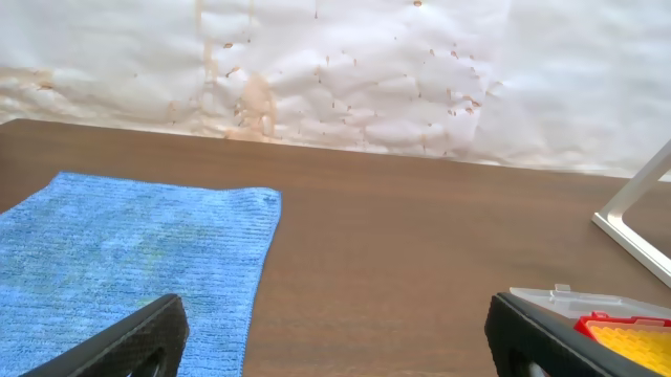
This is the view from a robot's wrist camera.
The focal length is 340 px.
The sideways correction needed to align the end effector with the fuzzy sky-blue terry cloth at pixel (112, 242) is 24cm to the left.
The remaining forward travel before the fingers are even with the fuzzy sky-blue terry cloth is 20cm.
